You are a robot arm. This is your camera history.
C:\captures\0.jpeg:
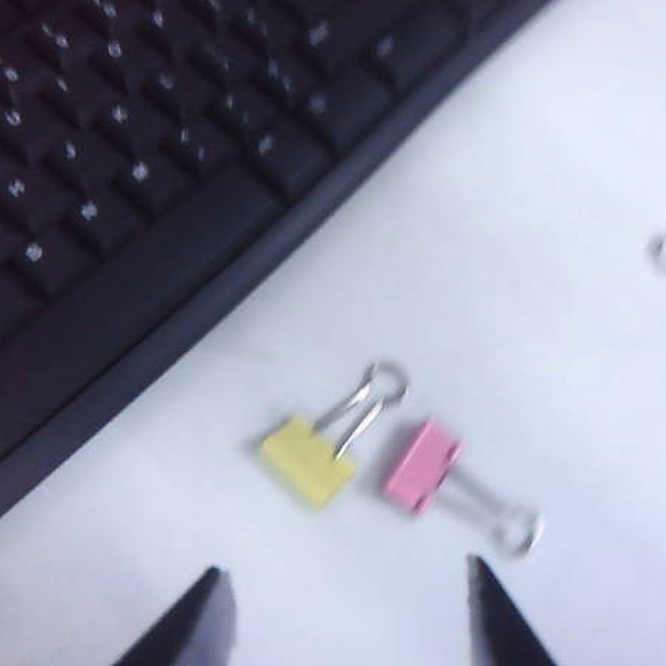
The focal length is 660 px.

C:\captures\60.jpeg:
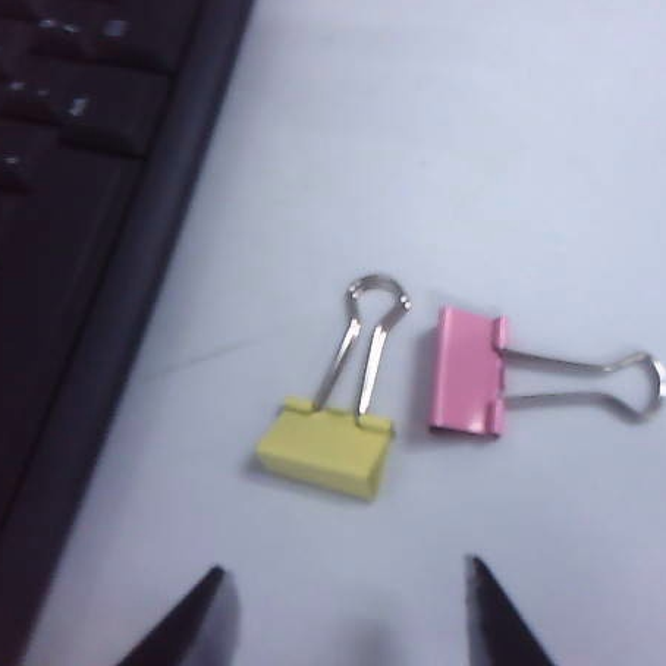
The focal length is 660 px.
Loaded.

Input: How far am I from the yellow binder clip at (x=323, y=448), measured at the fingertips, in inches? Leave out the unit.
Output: 1.7
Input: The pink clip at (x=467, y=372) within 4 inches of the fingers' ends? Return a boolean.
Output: True
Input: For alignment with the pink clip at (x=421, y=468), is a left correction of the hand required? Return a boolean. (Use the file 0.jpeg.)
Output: False
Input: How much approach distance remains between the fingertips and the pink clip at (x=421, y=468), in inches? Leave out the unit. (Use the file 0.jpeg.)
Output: 3.3
